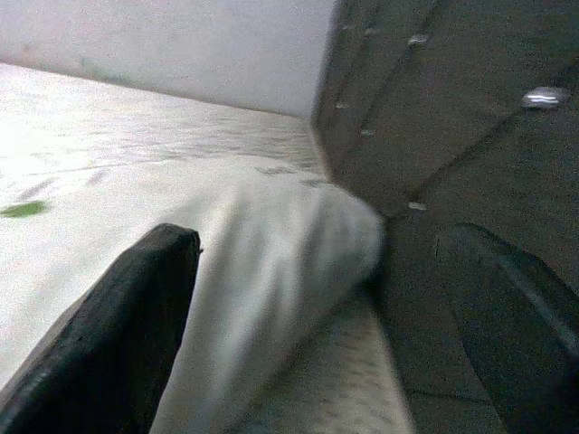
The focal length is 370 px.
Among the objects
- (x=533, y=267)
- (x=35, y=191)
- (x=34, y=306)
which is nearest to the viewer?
(x=533, y=267)

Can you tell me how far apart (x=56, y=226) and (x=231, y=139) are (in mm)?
707

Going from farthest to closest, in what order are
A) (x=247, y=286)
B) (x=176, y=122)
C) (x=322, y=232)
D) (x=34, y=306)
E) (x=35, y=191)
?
(x=176, y=122) → (x=35, y=191) → (x=322, y=232) → (x=247, y=286) → (x=34, y=306)

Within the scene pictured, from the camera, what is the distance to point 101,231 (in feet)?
0.98

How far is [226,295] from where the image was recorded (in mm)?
286

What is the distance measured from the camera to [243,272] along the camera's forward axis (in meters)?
0.31

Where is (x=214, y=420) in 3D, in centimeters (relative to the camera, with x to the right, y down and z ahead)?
(-5.1, 14.0, 24.7)

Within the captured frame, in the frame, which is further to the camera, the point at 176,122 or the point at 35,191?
the point at 176,122

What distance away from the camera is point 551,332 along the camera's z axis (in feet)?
0.20

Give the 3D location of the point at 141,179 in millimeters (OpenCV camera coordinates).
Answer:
(-160, -35, 395)

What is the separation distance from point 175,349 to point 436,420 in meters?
0.33

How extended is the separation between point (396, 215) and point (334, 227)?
10.3 cm

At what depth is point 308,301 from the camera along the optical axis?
0.35 metres

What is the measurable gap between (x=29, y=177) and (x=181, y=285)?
0.70 m

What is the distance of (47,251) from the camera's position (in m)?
0.28

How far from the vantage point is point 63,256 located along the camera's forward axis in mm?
275

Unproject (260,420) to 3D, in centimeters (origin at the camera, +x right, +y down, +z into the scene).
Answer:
(-2.8, 19.2, 33.9)

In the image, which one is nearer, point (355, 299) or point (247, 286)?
point (247, 286)

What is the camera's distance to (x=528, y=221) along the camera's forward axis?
0.27m

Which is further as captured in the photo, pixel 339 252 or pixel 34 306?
pixel 339 252

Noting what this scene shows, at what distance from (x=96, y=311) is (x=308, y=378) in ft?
1.20

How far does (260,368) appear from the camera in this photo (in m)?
0.29

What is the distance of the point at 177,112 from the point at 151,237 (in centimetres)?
110.2
